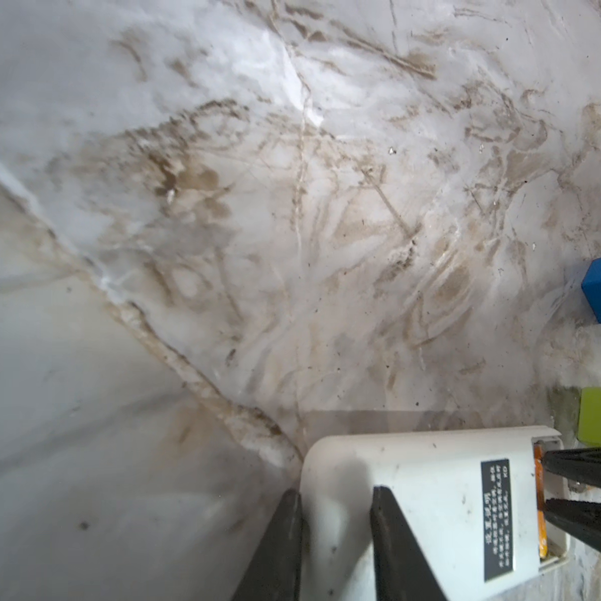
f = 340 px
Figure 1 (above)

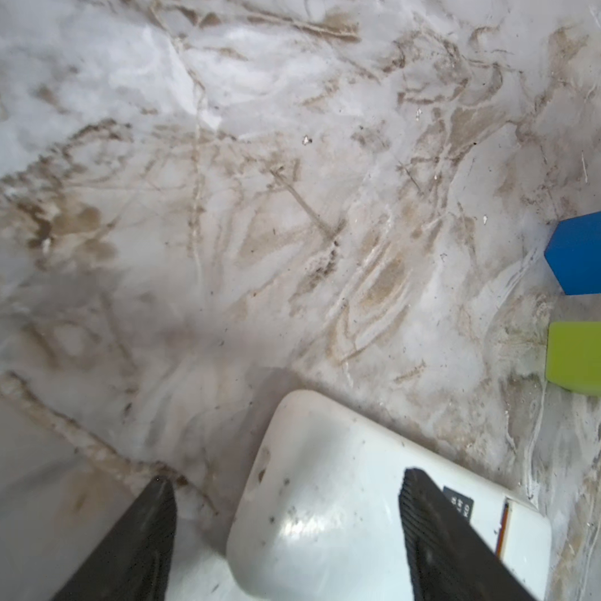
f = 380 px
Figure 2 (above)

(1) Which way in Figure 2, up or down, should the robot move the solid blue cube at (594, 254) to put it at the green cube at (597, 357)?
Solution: down
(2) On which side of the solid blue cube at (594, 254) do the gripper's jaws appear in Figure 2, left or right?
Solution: left
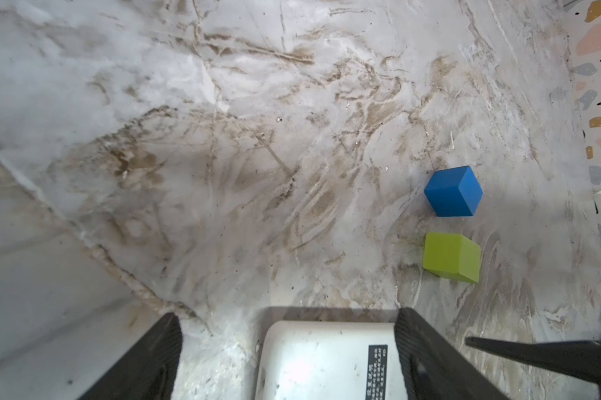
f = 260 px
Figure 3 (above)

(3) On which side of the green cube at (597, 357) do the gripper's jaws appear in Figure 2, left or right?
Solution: left
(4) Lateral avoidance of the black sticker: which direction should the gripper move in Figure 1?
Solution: left
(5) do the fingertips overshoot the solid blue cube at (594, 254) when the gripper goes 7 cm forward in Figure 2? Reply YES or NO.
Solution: NO
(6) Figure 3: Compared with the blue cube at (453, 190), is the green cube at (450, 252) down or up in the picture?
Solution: down
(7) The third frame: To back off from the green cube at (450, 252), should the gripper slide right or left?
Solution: left
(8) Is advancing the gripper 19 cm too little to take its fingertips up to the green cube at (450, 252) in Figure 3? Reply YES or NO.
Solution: NO
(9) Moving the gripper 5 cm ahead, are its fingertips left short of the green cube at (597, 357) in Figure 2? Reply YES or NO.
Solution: YES
